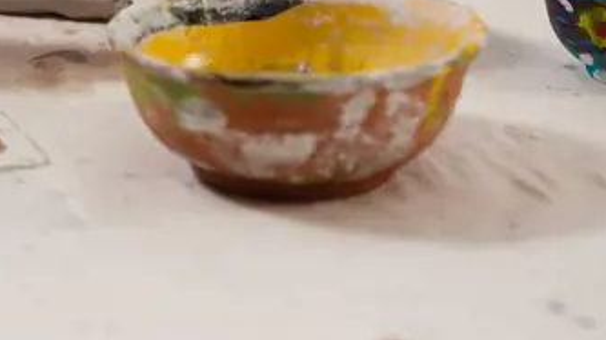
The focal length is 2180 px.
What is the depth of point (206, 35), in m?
0.919
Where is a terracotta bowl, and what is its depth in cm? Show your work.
Pixel: (295, 82)
Edge pixels: (128, 82), (463, 79)
Size in pixels = √((463 - 128)² + (82 - 79)²) = 335 px
Physical size ≈ 12.8 cm
Distance from the camera = focal length · physical size / size in pixels = 2180 · 12.8 / 335 = 83.3 cm
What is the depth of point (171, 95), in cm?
82.3
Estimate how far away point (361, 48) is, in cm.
91.6
